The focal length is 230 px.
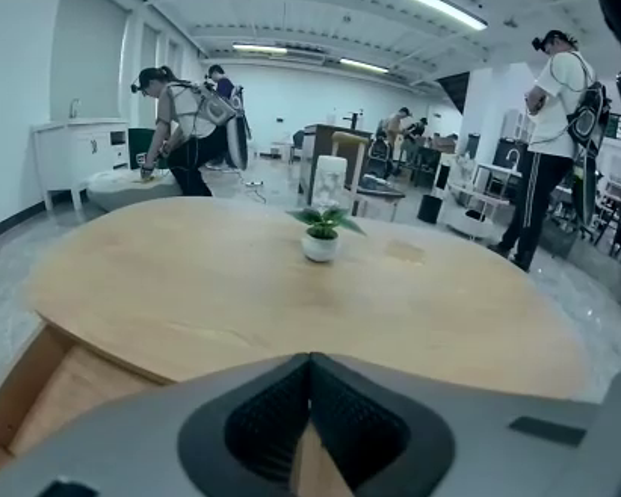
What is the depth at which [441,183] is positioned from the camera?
3.765 metres

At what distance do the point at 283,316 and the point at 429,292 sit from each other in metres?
0.228

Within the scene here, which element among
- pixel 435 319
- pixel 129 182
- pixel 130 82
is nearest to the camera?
pixel 435 319

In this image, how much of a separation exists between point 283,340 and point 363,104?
18.318ft

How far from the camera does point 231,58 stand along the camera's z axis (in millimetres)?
4087

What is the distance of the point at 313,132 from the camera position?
1752 mm

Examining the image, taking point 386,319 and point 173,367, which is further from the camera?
point 386,319

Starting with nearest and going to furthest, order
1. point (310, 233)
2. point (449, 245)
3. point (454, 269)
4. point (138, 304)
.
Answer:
point (138, 304)
point (310, 233)
point (454, 269)
point (449, 245)

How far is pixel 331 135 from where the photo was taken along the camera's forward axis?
1.681 metres

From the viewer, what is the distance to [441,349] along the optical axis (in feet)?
0.742

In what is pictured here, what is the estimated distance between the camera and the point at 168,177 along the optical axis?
1711 millimetres

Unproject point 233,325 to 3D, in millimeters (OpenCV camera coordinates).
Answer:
(-81, 82, 228)

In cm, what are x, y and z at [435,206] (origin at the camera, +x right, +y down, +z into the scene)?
(133.6, -44.6, 222.3)

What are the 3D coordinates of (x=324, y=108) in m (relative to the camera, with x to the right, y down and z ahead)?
(0.307, -3.120, 4.541)

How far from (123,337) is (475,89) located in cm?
548.2

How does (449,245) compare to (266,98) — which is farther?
(266,98)

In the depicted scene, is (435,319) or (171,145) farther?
(171,145)

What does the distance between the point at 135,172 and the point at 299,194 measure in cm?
174.4

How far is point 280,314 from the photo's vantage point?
25.3cm

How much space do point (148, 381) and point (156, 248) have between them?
0.237 metres

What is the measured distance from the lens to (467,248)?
51.0cm

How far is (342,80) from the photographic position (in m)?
4.323

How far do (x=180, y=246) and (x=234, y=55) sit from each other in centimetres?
595.2
